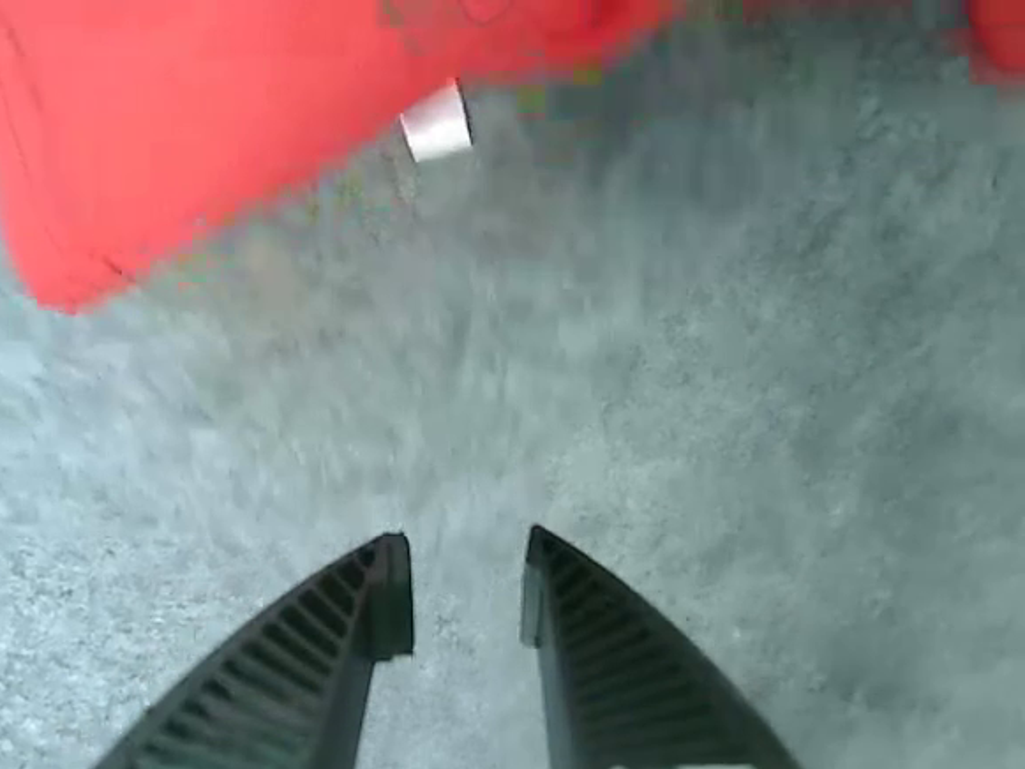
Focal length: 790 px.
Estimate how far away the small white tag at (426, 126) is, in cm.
18.8
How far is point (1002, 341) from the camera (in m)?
0.21
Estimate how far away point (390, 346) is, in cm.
20.4
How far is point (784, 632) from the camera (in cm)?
23.6
